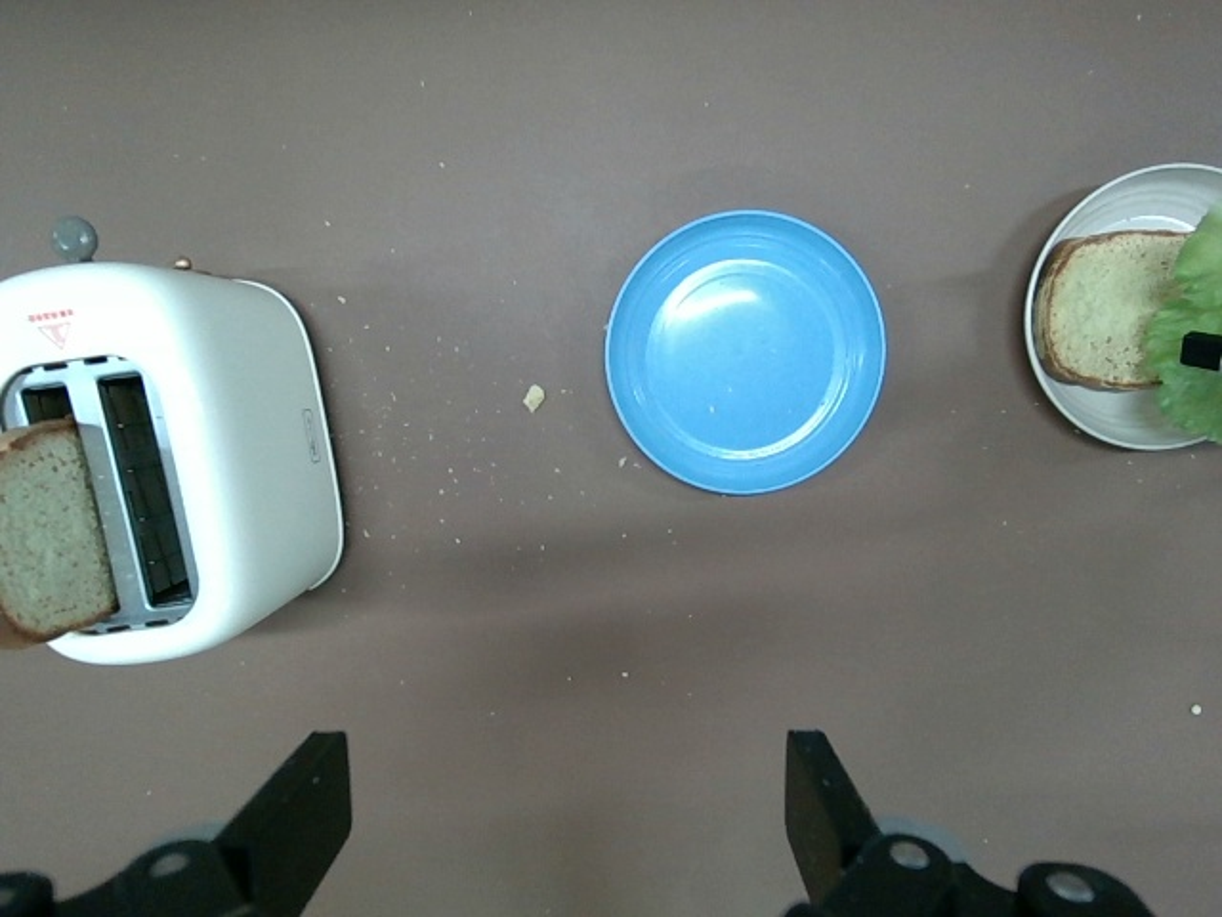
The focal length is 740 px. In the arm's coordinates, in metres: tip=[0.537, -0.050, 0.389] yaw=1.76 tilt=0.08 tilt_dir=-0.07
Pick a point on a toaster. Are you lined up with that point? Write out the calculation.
Toaster: at (184, 373)
Spot straight below the gripper: (614, 463)
Gap right in the image ≈ -0.224 m
Gap up in the image ≈ 0.078 m
Image right, in the arm's axes = (cos(yaw), sin(yaw)) = (cos(1.76), sin(1.76)) = (-0.188, 0.982)
Image up, in the arm's axes = (-sin(yaw), cos(yaw)) = (-0.982, -0.188)
Move = gap right * image right + gap up * image up = -0.224 * (-0.188, 0.982) + 0.078 * (-0.982, -0.188) = (-0.034, -0.235) m
Goal = tip + move = (0.537, -0.050) + (-0.034, -0.235) = (0.503, -0.285) m
Distance to move = sqrt((-0.034)^2 + (-0.235)^2) = 0.237 m
Lined up (within 0.02 m)? 0.237 >= 0.02, so no
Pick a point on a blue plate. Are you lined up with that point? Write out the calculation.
Blue plate: at (745, 333)
Spot straight below the gripper: (614, 463)
Gap right in the image ≈ 0.097 m
Gap up in the image ≈ 0.094 m
Image right, in the arm's axes = (cos(yaw), sin(yaw)) = (cos(1.76), sin(1.76)) = (-0.188, 0.982)
Image up, in the arm's axes = (-sin(yaw), cos(yaw)) = (-0.982, -0.188)
Move = gap right * image right + gap up * image up = 0.097 * (-0.188, 0.982) + 0.094 * (-0.982, -0.188) = (-0.111, 0.078) m
Goal = tip + move = (0.537, -0.050) + (-0.111, 0.078) = (0.426, 0.028) m
Distance to move = sqrt((-0.111)^2 + 0.078^2) = 0.136 m
Lined up (within 0.02 m)? 0.136 >= 0.02, so no
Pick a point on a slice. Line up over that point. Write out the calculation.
Slice: at (58, 583)
Spot straight below the gripper: (614, 463)
Gap right in the image ≈ -0.281 m
Gap up in the image ≈ -0.028 m
Image right, in the arm's axes = (cos(yaw), sin(yaw)) = (cos(1.76), sin(1.76)) = (-0.188, 0.982)
Image up, in the arm's axes = (-sin(yaw), cos(yaw)) = (-0.982, -0.188)
Move = gap right * image right + gap up * image up = -0.281 * (-0.188, 0.982) + (-0.028) * (-0.982, -0.188) = (0.080, -0.271) m
Goal = tip + move = (0.537, -0.050) + (0.080, -0.271) = (0.617, -0.321) m
Distance to move = sqrt(0.080^2 + (-0.271)^2) = 0.283 m
Lined up to begin with (within 0.02 m)? 0.283 >= 0.02, so no
